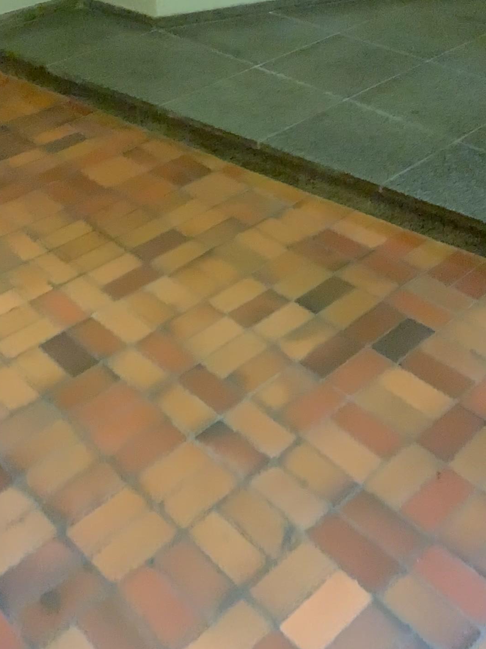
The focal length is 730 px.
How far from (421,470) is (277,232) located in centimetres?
112

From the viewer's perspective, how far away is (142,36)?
3793 millimetres

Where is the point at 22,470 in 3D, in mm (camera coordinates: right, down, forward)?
(-564, 373, 1861)

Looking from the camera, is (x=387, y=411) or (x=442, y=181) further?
(x=442, y=181)

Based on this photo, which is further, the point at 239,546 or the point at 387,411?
the point at 387,411

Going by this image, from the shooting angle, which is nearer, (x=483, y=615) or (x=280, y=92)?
(x=483, y=615)

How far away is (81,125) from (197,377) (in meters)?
1.75

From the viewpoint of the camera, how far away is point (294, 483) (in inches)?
71.9

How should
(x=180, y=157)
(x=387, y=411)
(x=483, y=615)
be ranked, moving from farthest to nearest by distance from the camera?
(x=180, y=157)
(x=387, y=411)
(x=483, y=615)

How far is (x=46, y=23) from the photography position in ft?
13.0

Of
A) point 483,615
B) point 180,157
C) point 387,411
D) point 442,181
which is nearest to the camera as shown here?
point 483,615

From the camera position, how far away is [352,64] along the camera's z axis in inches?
136

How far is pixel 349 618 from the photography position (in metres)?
1.57

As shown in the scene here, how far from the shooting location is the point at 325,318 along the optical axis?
230 cm

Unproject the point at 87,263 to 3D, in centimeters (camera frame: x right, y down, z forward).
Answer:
(-54, -21, 255)

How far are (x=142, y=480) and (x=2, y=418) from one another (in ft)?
1.51

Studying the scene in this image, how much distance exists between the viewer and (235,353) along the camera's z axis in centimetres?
219

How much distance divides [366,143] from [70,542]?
1.88 m

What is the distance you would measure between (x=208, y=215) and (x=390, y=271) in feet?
2.37

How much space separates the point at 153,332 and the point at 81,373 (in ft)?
0.87

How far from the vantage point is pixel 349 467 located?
6.12 feet

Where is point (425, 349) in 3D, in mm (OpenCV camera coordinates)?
(536, 75, 2187)

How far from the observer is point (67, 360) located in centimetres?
217
